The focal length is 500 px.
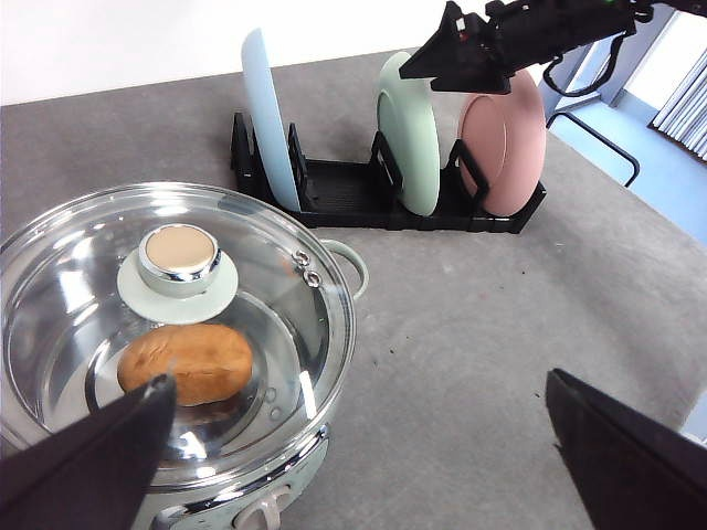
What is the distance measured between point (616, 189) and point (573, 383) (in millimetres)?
916

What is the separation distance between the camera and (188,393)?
36.7 centimetres

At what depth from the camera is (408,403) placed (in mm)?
499

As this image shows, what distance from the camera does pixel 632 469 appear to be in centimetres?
8.8

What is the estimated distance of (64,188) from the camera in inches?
22.32

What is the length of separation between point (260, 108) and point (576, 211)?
566mm

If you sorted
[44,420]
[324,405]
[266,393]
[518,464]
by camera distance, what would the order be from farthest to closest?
[518,464]
[266,393]
[44,420]
[324,405]

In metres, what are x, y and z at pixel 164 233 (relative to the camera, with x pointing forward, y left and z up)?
(0.307, 0.124, 0.019)

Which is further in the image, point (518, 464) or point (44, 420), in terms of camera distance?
point (518, 464)

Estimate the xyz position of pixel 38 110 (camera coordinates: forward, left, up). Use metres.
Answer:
(0.642, 0.420, 0.196)

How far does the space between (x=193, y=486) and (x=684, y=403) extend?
57.8cm

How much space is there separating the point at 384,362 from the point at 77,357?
0.279 metres

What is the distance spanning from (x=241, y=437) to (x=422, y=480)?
0.167 m

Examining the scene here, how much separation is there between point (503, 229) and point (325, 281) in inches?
16.06

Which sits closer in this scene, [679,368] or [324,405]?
[324,405]

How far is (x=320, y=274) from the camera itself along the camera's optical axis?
0.401 metres

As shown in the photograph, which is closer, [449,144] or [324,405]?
[324,405]

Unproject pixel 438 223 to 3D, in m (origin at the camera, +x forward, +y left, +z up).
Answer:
(0.688, -0.096, 0.056)

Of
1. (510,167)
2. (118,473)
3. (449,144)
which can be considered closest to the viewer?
(118,473)

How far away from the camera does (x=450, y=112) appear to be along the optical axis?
0.946 metres

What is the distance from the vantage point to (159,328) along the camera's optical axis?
37.2 cm

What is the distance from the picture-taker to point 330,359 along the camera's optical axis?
35.7cm

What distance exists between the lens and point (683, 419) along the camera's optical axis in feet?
1.917
